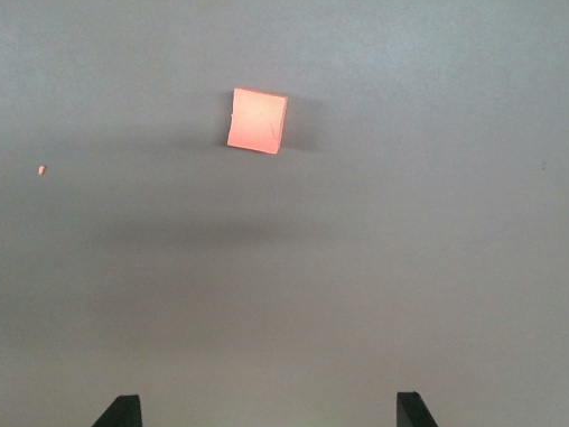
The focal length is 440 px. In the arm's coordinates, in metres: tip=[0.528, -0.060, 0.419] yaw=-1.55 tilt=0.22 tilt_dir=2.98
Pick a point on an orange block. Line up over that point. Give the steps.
Orange block: at (259, 111)
Going straight down, the gripper lands at: (299, 181)
Gap right in the picture ≈ -0.041 m
Gap up in the picture ≈ 0.090 m
Picture right, in the arm's axes = (cos(yaw), sin(yaw)) = (cos(-1.55), sin(-1.55)) = (0.021, -1.000)
Picture up, in the arm's axes = (-sin(yaw), cos(yaw)) = (1.000, 0.021)
Move = gap right × picture right + gap up × picture up = -0.041 × (0.021, -1.000) + 0.090 × (1.000, 0.021) = (0.089, 0.043) m
Target = tip + move = (0.528, -0.060) + (0.089, 0.043) = (0.617, -0.017) m
Length of the move = √(0.089² + 0.043²) = 0.099 m
Already lined up (within 0.02 m)? 0.099 ≥ 0.02, so no
